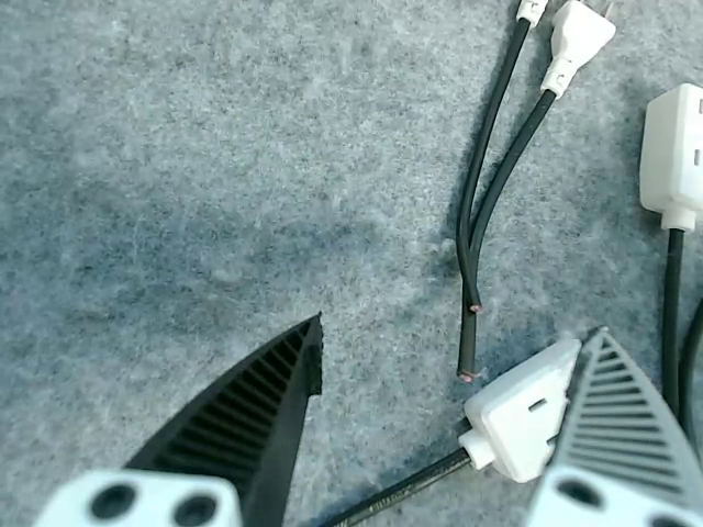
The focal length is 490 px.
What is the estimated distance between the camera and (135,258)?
0.24 meters

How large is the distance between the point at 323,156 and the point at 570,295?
144 millimetres

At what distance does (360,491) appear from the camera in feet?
0.74

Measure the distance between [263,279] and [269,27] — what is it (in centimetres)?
13.9

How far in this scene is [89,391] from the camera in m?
0.23

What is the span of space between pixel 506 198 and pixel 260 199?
0.13 metres

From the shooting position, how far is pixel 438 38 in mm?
266

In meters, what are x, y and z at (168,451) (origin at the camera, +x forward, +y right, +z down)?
(0.088, -0.032, 0.033)

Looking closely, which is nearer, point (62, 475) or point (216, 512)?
point (216, 512)

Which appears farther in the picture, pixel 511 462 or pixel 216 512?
pixel 511 462

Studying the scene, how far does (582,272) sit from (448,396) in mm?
95

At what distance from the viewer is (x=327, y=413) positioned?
23.0cm

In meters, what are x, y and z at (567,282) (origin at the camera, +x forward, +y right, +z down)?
(0.254, 0.110, 0.008)

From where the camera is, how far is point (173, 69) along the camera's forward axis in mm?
262

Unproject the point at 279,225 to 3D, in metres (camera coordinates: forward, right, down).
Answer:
(0.243, -0.036, -0.020)

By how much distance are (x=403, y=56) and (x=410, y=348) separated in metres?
0.15

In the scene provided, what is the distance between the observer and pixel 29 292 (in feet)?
0.79

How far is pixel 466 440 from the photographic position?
226 millimetres

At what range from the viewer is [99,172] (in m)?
0.25

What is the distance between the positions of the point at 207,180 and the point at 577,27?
20.3 centimetres

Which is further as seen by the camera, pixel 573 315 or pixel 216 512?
pixel 573 315
